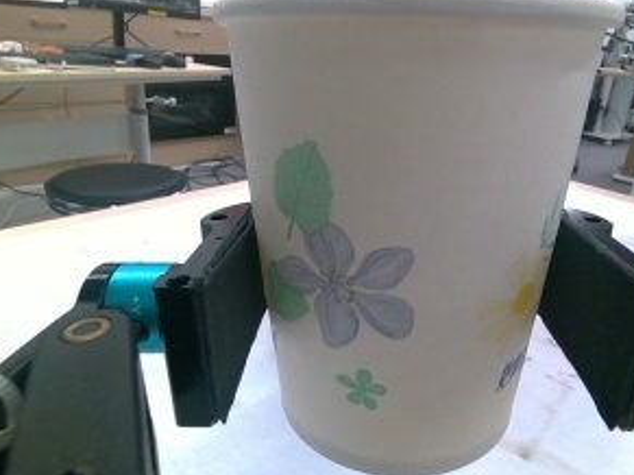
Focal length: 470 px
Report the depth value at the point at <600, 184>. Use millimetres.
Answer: 2987 millimetres
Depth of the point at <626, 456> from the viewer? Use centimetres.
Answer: 20.0 centimetres
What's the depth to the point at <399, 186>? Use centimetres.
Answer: 6.7 centimetres
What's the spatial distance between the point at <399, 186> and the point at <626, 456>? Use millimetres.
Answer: 212 millimetres
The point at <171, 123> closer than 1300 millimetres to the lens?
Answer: No
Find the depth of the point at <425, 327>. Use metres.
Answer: 0.076 metres
